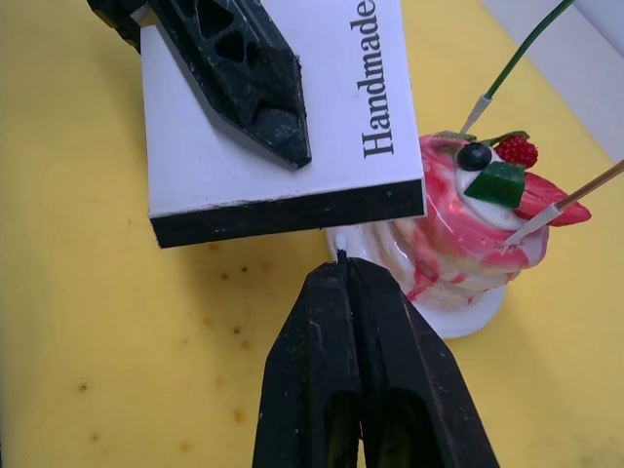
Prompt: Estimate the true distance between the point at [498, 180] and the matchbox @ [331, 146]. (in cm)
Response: about 9.7 centimeters

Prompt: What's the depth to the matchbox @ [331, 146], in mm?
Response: about 105 millimeters

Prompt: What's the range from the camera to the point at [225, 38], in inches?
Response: about 4.2 inches

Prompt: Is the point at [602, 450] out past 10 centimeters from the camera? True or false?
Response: true

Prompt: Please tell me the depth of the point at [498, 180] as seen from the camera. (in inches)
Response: about 6.5 inches

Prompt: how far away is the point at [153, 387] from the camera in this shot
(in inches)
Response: about 6.7 inches

